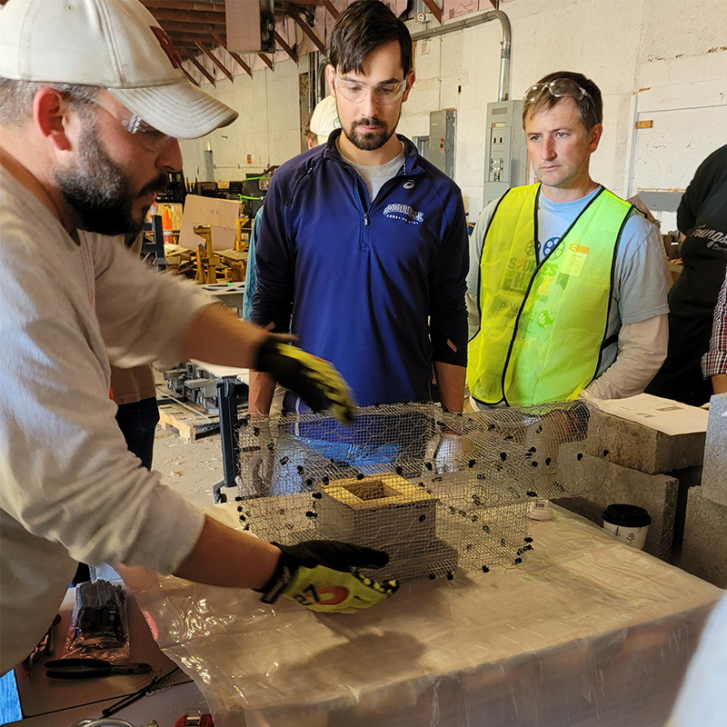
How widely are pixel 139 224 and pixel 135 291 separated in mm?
217

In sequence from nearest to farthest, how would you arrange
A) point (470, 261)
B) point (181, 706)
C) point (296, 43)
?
point (181, 706)
point (470, 261)
point (296, 43)

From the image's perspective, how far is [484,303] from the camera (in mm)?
2035

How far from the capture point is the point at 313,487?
1.22 meters

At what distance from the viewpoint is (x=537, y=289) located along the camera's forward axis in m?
1.90

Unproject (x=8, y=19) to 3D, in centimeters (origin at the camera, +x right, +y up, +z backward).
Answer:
(-43, 42, -86)

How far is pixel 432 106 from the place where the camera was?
7184 millimetres

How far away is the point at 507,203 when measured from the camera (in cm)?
203

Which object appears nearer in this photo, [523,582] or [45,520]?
[45,520]

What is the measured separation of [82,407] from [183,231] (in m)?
4.27

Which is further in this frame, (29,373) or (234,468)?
(234,468)

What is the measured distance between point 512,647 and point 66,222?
2.87 feet

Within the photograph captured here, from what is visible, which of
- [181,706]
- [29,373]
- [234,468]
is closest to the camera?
[29,373]

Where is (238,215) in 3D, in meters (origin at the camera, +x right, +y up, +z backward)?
(-0.96, 1.14, -5.38)

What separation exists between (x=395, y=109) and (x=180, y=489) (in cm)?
260

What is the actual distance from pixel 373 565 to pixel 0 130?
786 millimetres

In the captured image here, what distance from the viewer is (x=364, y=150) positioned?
1.73m

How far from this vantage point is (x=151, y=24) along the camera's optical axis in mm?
961

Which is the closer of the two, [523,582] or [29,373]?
[29,373]

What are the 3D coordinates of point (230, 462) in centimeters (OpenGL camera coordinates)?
(-60, -44, -316)

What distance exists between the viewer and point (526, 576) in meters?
1.22

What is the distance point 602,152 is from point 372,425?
4.37 meters

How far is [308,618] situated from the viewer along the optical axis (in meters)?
1.08
